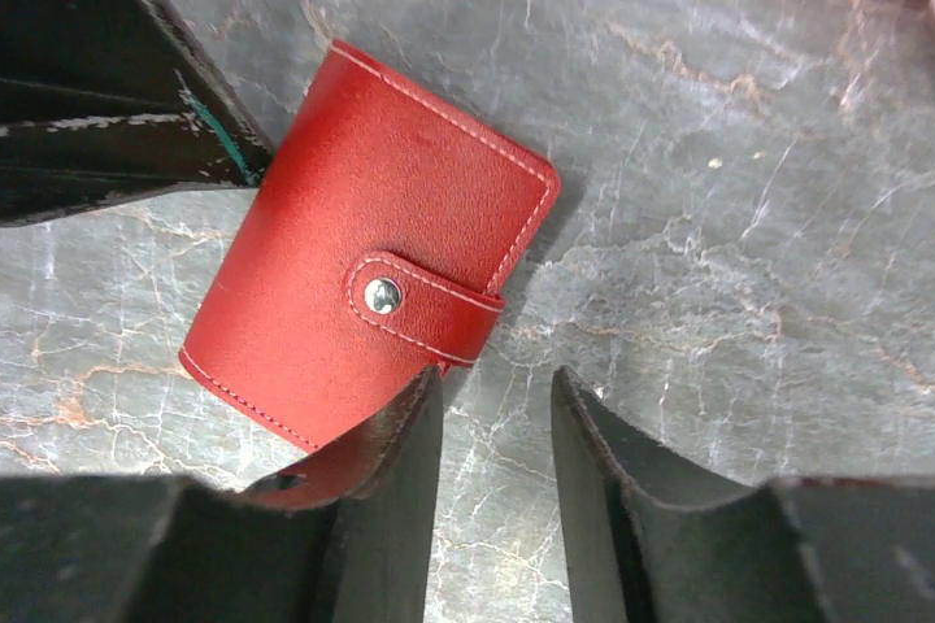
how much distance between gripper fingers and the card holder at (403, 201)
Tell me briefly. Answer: From the fingertips, the distance to the card holder at (403, 201) comes to 5.3 cm.
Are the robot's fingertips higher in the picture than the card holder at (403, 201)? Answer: No.
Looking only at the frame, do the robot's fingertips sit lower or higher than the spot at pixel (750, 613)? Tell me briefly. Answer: The robot's fingertips are higher in the frame.
